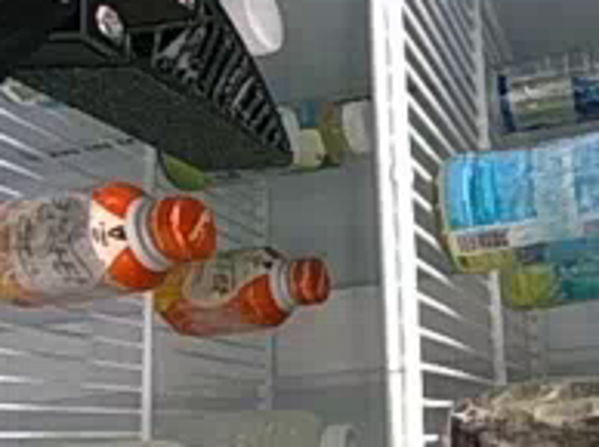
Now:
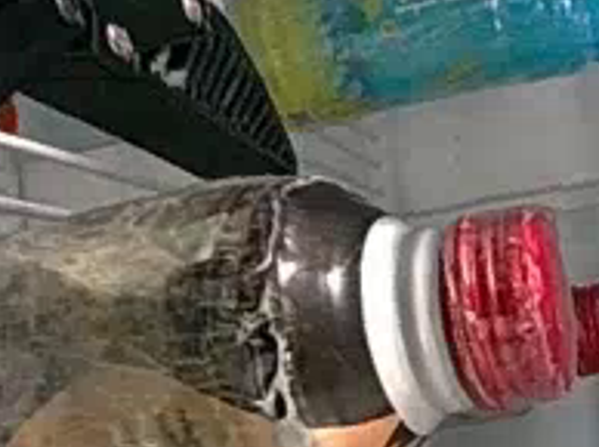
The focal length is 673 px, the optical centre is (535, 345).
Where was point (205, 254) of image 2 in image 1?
[596, 413]
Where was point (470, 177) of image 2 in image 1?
[594, 329]
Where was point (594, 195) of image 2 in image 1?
out of view
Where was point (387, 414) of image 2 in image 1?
out of view
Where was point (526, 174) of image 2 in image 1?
out of view
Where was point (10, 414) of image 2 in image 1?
out of view
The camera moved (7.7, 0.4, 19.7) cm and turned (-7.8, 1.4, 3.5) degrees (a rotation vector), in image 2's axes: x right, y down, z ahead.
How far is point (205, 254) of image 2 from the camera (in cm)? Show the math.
Same point in image 1: (596, 413)
Lens distortion: small
Without the rotation = (596, 413) rotated by (7.8, -1.4, -3.5) degrees = (580, 318)
Shift in x = 580 − 205 = 375 px
Pixels from centre = 580 − 535 = 45 px
Depth = (focal length × move right − pixels from centre × move ahead) ÷ shift = (673 × 7.7 − 45 × 19.7) ÷ 375 = (5182.1 − 886.5) ÷ 375 = 4295.6 ÷ 375 = 11.5 cm
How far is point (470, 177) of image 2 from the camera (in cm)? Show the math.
Same point in image 1: (594, 329)
Lens distortion: small
Without the rotation = (594, 329) rotated by (7.8, -1.4, -3.5) degrees = (574, 233)
Shift in x = 574 − 470 = 104 px
Pixels from centre = 574 − 535 = 39 px
Depth = (focal length × move right − pixels from centre × move ahead) ÷ shift = (673 × 7.7 − 39 × 19.7) ÷ 104 = (5182.1 − 768.3) ÷ 104 = 4413.8 ÷ 104 = 42.4 cm
